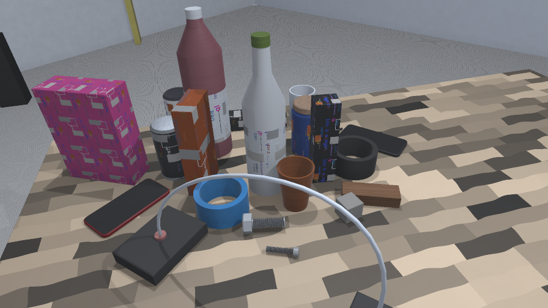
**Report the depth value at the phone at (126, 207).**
66.7 cm

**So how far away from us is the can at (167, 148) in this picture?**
69.0 cm

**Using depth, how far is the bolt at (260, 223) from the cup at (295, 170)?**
12.2 cm

